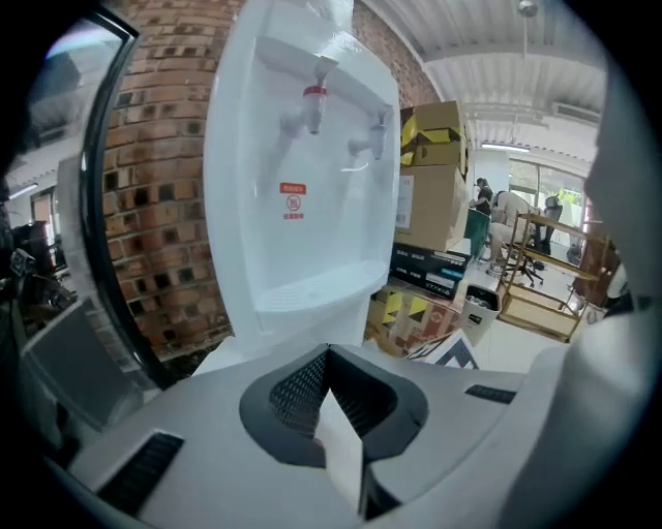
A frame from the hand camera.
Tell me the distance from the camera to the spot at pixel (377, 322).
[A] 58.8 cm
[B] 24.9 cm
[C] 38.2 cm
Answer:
A
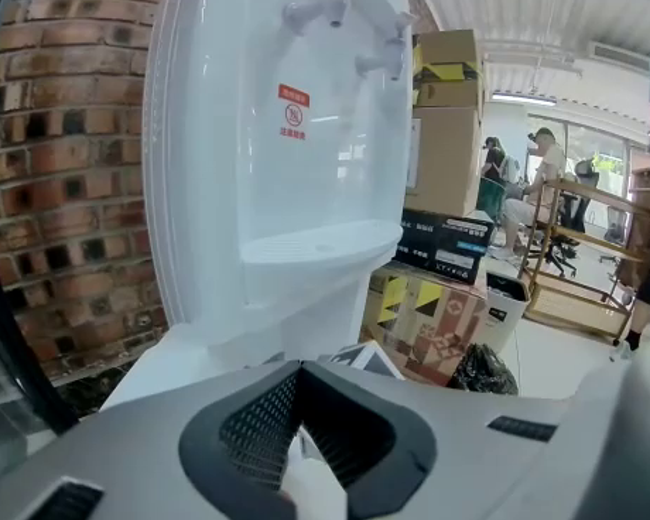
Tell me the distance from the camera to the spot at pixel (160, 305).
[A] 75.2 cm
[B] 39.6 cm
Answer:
B
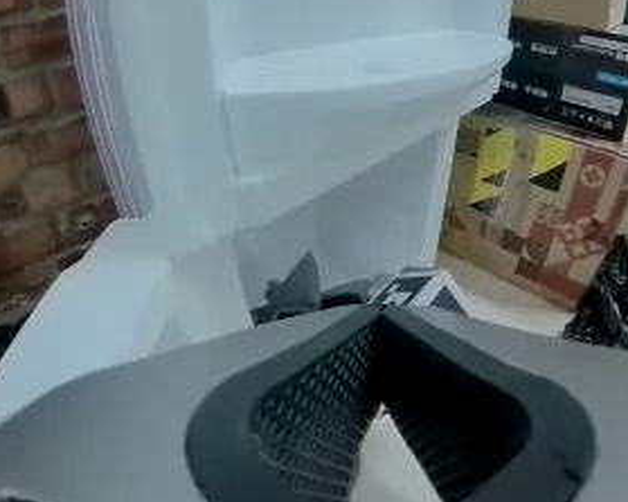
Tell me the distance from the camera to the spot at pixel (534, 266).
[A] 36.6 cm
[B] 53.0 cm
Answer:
B
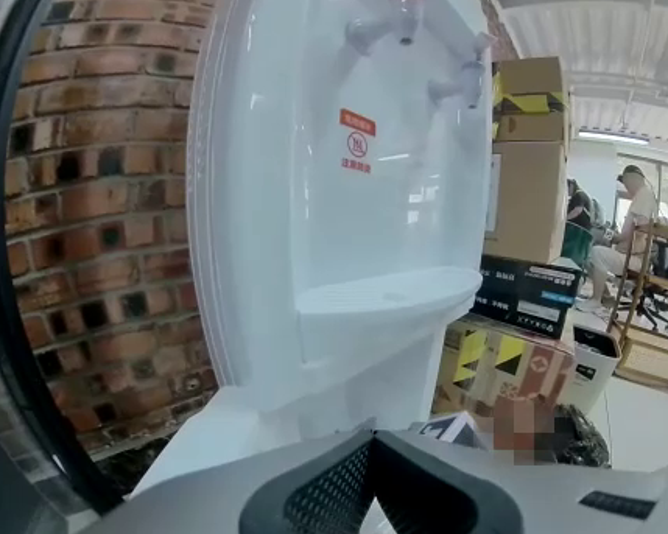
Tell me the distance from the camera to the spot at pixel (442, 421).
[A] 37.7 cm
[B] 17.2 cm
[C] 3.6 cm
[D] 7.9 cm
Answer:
B
